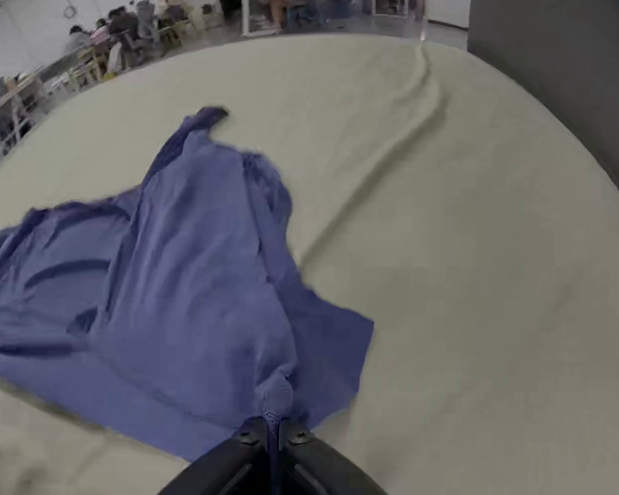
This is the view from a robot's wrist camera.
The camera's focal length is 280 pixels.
(1) Please compute the straight-line distance between point (421, 196) and point (121, 234). (Unit: centimeters) Number only.
Solution: 30.5
(2) Please compute the straight-line distance between point (504, 351) and point (94, 220). (Unit: centimeters) Number only.
Solution: 43.4
(3) Please compute the straight-line distance between point (97, 379) and point (84, 479). (Unit: centimeters) Number only.
Solution: 11.6
(4) How far into the scene is point (121, 234), counting from the camera in centimeters? Number only.
Solution: 21.4
(5) Identify whichever of point (84, 479) and point (94, 220) lies farther from the camera.
Solution: point (94, 220)
(6) what is distance of point (97, 379) to the camera
(Unit: centimeters) Number only.
Solution: 13.7
(7) Point (504, 351) — depth in centimeters? Number only.
Solution: 18.9
(8) Report the depth value at point (421, 196). (Unit: centimeters) Number only.
Solution: 29.7
